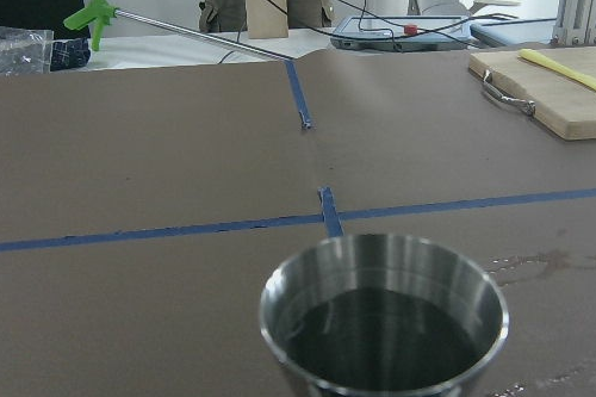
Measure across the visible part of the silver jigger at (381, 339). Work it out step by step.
Real size ≈ 5.3 cm
Endpoints: (264, 339), (506, 339)
Apparent size = 506 - 264 = 242 px
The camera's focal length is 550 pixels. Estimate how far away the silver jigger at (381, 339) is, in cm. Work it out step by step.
Depth = focal length · real size / apparent size = 550 · 5.3 / 242 = 12.0 cm
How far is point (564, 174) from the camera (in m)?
0.416
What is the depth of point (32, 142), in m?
0.494
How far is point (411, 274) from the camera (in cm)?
14.3
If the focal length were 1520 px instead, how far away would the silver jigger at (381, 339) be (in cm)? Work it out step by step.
Depth = focal length · real size / apparent size = 1520 · 5.3 / 242 = 33.3 cm
